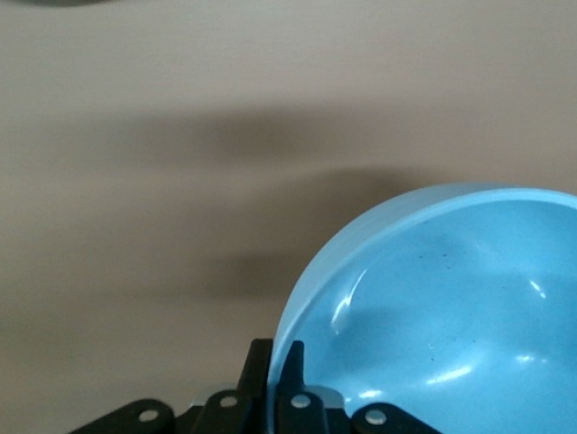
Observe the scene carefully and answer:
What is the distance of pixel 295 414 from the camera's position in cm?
11.3

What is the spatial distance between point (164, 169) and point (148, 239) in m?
0.04

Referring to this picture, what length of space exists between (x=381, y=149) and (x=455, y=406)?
0.440ft

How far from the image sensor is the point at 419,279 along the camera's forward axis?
0.16 m

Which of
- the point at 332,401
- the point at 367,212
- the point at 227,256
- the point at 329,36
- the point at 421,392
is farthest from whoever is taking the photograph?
the point at 227,256

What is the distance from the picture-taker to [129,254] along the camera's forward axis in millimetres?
261

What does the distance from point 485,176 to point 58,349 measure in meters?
0.28

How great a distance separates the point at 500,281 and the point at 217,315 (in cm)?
17.1

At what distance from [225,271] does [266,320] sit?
4.0 centimetres

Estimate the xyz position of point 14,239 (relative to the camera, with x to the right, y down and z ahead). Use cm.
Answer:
(-15.4, 1.3, 25.8)

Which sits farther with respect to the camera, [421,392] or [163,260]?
[163,260]

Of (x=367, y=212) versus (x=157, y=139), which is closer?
(x=367, y=212)

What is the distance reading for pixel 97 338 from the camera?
0.922ft

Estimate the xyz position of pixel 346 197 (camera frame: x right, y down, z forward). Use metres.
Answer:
(0.033, -0.011, 0.253)

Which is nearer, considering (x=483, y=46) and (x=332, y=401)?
(x=332, y=401)

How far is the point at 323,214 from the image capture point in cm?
25.5

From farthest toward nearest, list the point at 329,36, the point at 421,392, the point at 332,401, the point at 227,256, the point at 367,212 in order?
1. the point at 227,256
2. the point at 329,36
3. the point at 421,392
4. the point at 367,212
5. the point at 332,401

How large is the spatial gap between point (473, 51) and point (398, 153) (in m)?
0.07

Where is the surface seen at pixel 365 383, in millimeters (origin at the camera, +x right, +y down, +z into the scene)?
(29, 62, 171)

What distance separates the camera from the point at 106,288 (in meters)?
0.27

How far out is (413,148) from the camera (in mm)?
246

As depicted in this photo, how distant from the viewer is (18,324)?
0.28m

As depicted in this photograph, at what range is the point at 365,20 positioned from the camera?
0.733ft
